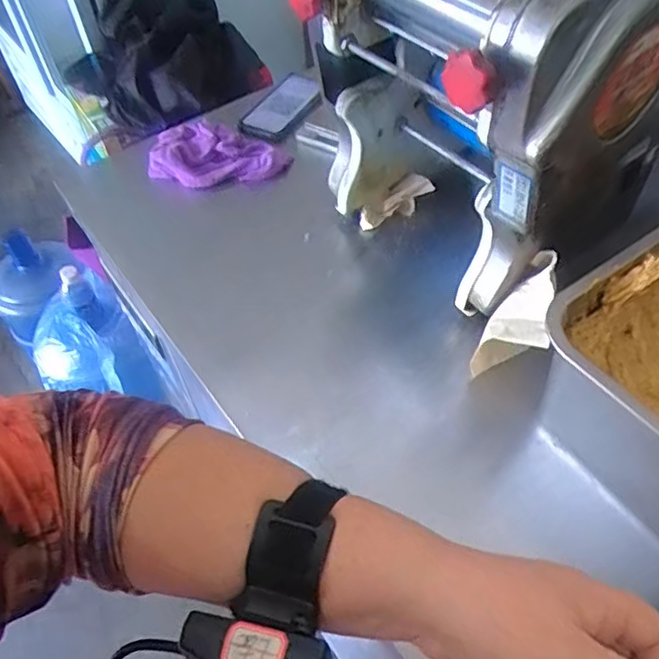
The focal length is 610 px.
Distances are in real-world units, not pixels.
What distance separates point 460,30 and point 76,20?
715 millimetres

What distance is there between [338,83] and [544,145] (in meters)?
0.289

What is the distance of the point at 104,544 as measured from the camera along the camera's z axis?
0.295 meters

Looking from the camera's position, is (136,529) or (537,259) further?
(537,259)

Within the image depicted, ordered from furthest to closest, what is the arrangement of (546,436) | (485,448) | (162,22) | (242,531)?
(162,22) → (485,448) → (546,436) → (242,531)

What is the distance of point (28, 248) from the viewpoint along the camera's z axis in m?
1.334

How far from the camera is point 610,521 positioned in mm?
564

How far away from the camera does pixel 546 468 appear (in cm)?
60.0

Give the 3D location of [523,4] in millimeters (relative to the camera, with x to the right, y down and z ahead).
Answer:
(141, -236, 444)

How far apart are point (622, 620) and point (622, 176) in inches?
19.26

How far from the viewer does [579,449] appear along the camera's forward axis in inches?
23.89

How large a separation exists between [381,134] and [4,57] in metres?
1.604

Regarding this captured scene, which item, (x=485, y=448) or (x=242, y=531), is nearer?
(x=242, y=531)

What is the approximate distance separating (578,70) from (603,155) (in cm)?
12.6

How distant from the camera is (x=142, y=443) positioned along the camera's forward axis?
0.994 ft

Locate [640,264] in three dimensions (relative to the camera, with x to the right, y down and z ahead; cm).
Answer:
(28.5, -6.0, 55.9)

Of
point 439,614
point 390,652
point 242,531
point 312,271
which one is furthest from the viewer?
point 390,652

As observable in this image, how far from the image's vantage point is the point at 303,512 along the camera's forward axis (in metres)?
0.294

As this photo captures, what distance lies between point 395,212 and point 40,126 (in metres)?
1.685

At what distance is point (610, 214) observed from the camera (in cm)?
69.6

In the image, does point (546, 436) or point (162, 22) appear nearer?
point (546, 436)

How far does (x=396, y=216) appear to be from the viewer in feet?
2.751

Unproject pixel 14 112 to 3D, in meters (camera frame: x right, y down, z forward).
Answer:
(-1.063, -0.730, 2.061)
